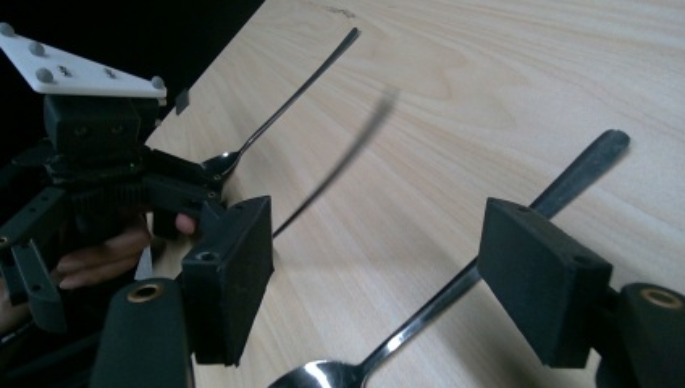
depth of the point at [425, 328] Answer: 13.6 cm
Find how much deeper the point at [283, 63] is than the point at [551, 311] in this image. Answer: 24.9 cm
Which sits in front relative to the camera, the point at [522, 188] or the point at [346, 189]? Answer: The point at [522, 188]
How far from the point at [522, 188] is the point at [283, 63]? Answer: 24.6 cm
